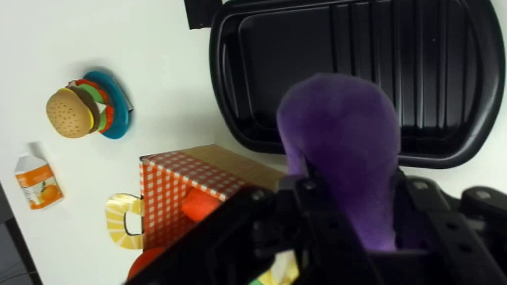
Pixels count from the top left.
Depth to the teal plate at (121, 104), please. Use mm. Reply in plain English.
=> The distance between the lens and the teal plate at (121, 104) is 495 mm.
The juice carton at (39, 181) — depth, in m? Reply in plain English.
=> The distance from the camera to the juice carton at (39, 181) is 0.646 m.
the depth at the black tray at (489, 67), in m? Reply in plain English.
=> The black tray at (489, 67) is at a depth of 0.270 m.
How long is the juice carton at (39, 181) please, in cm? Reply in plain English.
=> Based on the photo, the length of the juice carton at (39, 181) is estimated at 9.8 cm.
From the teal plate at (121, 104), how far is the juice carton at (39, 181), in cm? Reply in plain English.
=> As the crow flies, the teal plate at (121, 104) to the juice carton at (39, 181) is 28.9 cm.
